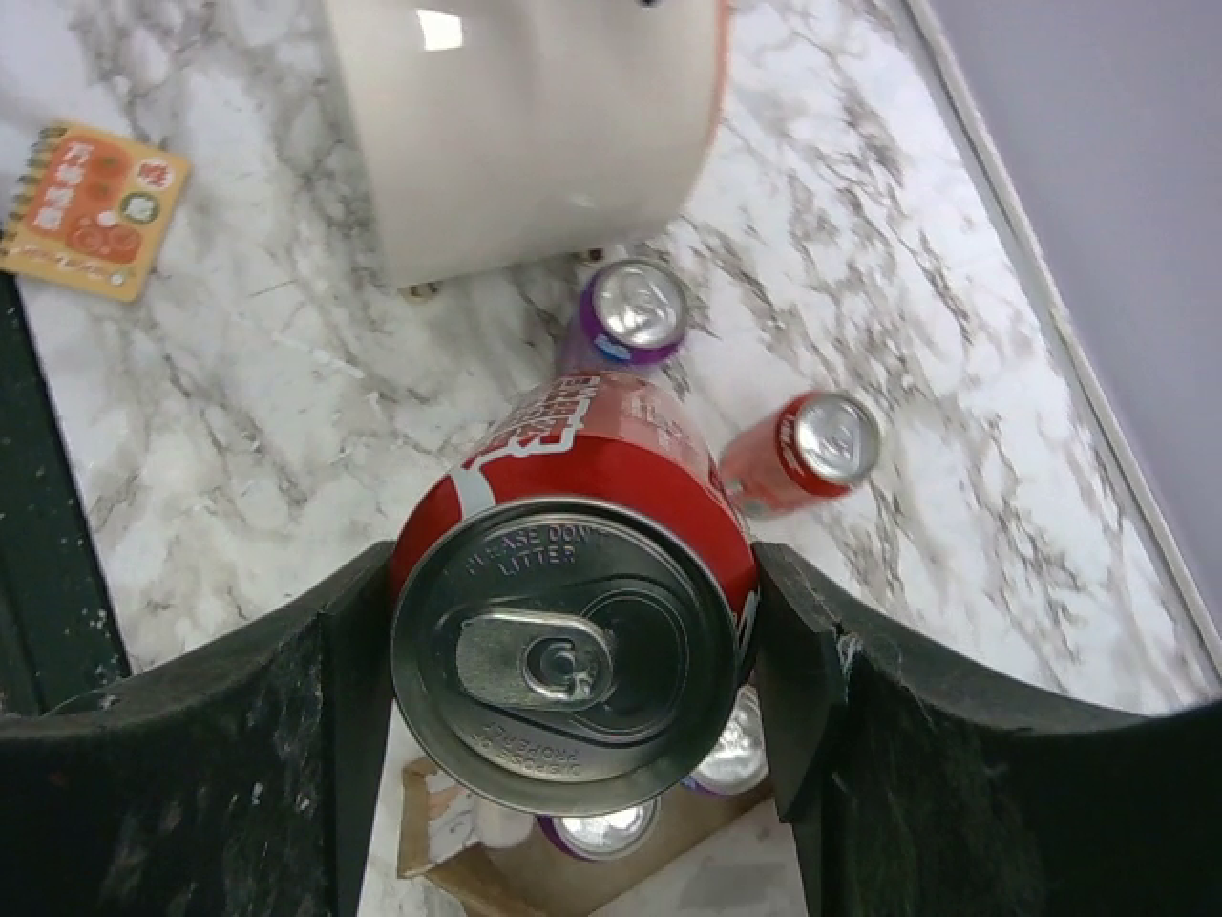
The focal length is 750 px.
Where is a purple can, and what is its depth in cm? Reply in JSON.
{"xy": [631, 323], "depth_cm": 41.4}
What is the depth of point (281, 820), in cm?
8.4
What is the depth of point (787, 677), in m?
0.112
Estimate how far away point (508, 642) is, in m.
0.113
